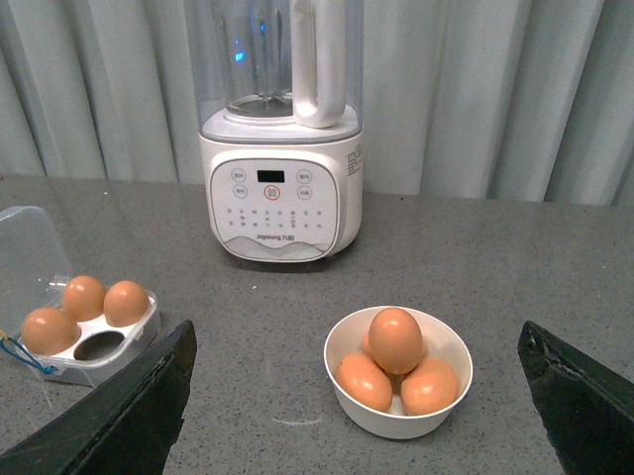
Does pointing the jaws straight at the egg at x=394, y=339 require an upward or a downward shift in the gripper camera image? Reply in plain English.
Head down to aim at the egg at x=394, y=339.
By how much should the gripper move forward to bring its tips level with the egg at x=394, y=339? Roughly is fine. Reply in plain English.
I'd say 0.15 meters.
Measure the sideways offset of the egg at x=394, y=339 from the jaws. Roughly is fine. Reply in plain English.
Just about 0.05 meters to the right.
